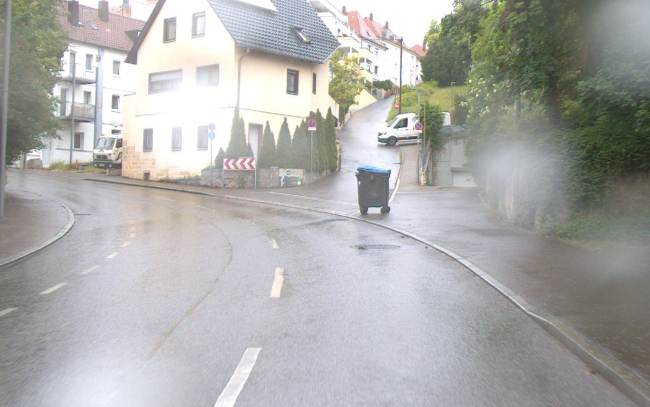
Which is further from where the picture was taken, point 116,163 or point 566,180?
point 116,163

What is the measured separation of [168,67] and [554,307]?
1643 inches

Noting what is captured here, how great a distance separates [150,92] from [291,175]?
40.1 ft

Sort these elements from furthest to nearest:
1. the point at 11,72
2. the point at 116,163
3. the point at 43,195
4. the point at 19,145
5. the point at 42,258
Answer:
the point at 116,163
the point at 43,195
the point at 19,145
the point at 11,72
the point at 42,258

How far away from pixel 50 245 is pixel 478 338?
1113 centimetres

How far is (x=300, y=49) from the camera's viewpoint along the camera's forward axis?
48.4 m

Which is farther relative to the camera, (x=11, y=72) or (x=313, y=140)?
(x=313, y=140)

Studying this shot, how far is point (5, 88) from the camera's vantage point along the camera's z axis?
24.8 meters

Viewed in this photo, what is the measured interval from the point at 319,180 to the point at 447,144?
63.3ft

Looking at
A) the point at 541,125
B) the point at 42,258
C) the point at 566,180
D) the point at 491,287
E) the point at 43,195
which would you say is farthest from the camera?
the point at 43,195

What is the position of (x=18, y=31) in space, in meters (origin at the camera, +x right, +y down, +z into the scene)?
(-9.13, -4.92, 25.65)

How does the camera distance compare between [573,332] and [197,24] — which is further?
[197,24]

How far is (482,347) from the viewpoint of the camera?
748 cm

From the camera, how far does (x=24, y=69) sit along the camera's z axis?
2534cm

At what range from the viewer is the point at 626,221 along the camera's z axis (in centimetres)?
1775

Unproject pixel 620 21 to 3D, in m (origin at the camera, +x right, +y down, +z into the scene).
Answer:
(6.29, -3.70, 17.35)

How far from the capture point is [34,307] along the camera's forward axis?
978 cm

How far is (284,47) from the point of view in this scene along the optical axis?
46.7 metres

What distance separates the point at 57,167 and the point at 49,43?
31.5 m

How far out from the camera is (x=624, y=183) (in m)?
18.3

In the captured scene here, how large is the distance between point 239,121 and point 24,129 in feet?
58.7

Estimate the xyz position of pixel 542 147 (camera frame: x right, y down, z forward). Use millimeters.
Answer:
(4999, -1220, 18964)

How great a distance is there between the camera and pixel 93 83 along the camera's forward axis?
59.3 metres
